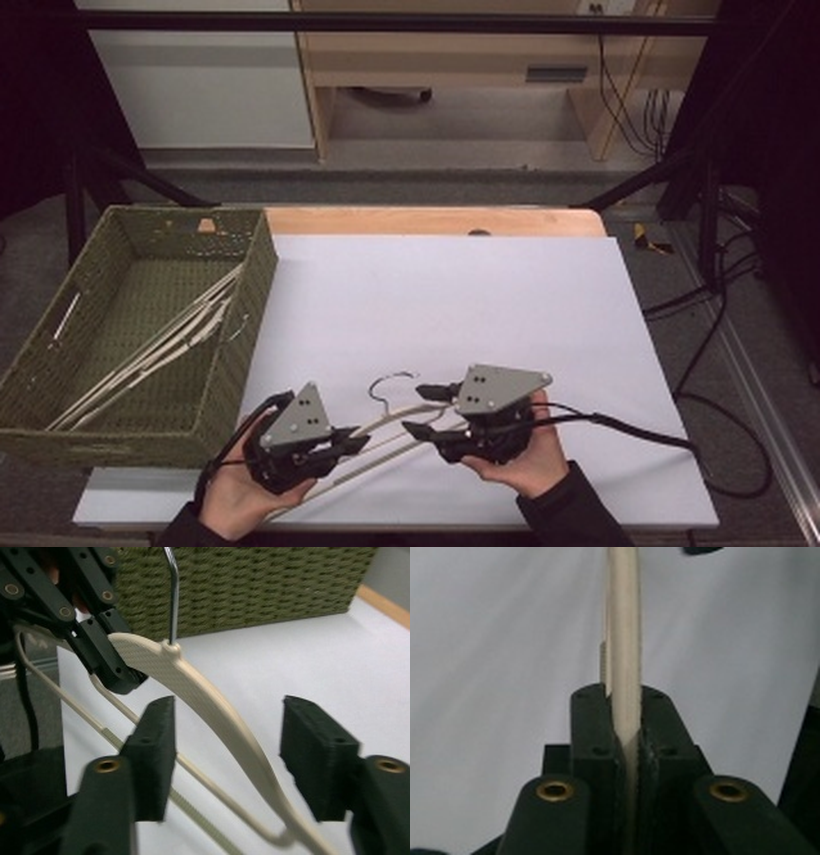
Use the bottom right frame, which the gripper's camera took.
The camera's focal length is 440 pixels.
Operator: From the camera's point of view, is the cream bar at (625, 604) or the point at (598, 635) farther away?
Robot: point at (598, 635)
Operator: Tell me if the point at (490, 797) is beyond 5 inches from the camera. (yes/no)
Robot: Yes.
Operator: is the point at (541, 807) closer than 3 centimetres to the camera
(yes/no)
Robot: No.
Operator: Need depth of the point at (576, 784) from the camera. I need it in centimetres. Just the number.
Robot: 7.4
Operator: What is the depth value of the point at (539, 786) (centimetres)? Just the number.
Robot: 7.3
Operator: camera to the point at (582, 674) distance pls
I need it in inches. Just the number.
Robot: 10.0
